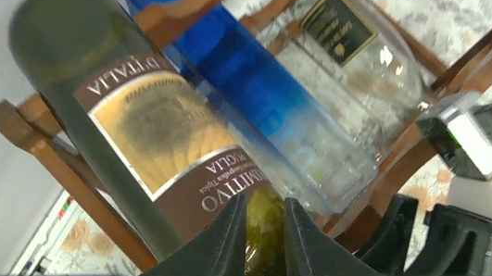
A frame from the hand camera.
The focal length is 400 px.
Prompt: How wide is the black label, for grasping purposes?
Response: approx. 8 centimetres

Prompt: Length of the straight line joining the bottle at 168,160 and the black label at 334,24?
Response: approx. 37 centimetres

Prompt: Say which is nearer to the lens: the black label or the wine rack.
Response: the wine rack

